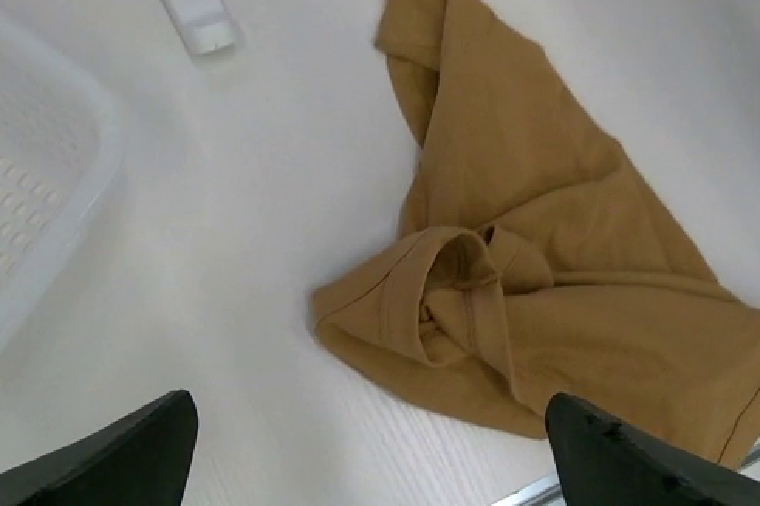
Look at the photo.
Does the white basket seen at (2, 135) lie on the left-hand or right-hand side of the gripper?
Answer:
Left
The white basket: how far in front of the fingers, along the direction the hand points? Round it.
Answer:
Approx. 24 cm
